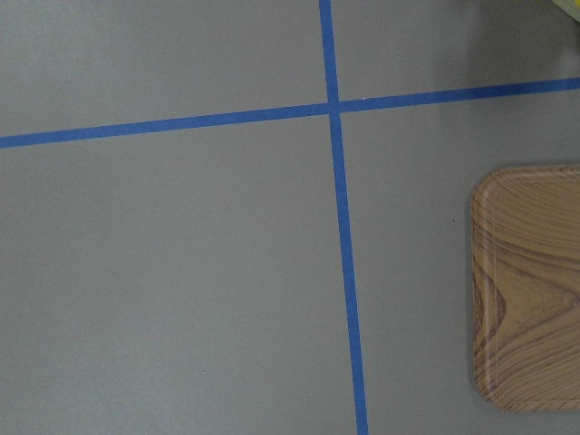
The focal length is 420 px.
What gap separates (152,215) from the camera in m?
0.399

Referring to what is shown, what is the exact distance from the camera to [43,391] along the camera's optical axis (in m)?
0.415

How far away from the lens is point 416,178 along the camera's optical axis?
38.4 centimetres

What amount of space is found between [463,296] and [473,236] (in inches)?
2.26

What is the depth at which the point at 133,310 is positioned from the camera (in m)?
0.405

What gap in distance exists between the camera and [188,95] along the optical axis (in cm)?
39.0

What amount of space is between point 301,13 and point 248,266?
0.237m

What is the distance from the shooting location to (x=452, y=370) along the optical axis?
0.392 meters

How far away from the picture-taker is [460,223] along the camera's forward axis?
15.11 inches

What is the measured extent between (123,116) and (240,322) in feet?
0.732

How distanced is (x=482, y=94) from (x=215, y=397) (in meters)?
0.376

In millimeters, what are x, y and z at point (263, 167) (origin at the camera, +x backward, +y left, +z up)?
(-390, 25, 48)

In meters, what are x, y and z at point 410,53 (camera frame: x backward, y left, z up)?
(-0.377, -0.108, 0.149)

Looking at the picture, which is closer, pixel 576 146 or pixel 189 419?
pixel 576 146

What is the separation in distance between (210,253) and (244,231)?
3.8 cm

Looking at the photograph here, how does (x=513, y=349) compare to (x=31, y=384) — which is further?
(x=31, y=384)

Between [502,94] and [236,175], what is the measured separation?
0.820ft

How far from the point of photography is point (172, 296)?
402mm

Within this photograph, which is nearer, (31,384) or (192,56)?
(192,56)

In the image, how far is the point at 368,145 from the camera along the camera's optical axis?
38.4 cm

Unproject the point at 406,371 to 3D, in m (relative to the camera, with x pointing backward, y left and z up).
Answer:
(-0.395, -0.109, -0.143)
